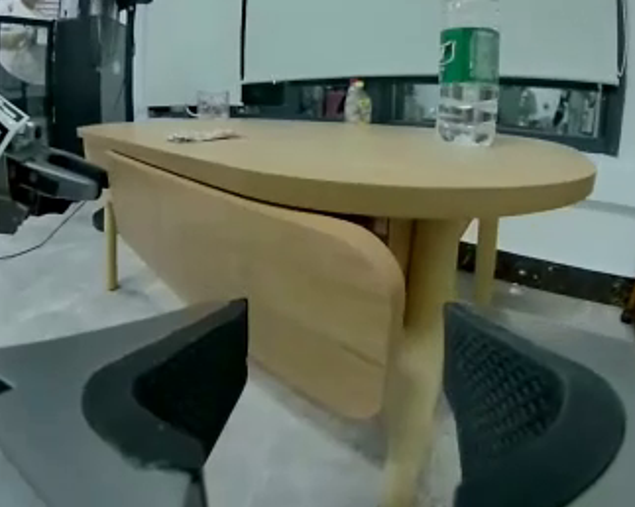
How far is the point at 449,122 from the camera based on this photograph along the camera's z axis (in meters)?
0.254

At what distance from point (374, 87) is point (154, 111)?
2.441 m

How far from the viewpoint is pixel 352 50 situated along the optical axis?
1016mm

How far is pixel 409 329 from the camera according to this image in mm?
226

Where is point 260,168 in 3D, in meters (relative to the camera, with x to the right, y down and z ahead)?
(-0.033, -0.047, 0.161)

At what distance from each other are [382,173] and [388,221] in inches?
1.34

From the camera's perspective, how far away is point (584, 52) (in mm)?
544

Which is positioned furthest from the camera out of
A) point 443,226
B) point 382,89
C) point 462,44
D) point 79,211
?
point 79,211

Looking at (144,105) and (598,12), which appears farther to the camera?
(144,105)

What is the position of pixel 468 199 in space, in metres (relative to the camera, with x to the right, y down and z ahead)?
(0.067, -0.021, 0.121)

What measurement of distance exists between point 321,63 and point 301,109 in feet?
1.004

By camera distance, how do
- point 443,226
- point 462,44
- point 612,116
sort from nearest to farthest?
point 443,226, point 462,44, point 612,116

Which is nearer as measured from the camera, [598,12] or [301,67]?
[598,12]

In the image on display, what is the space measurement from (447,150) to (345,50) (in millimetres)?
1119

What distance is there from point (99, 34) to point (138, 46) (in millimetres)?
1874

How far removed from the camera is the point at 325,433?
0.497 meters

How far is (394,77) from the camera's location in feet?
3.184

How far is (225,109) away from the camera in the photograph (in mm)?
745

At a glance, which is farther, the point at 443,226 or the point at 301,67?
the point at 301,67

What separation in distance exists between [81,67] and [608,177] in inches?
95.09

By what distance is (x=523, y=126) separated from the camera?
87.5cm

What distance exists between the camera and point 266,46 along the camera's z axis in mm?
1290

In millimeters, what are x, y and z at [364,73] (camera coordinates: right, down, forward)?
(187, -715, 1031)
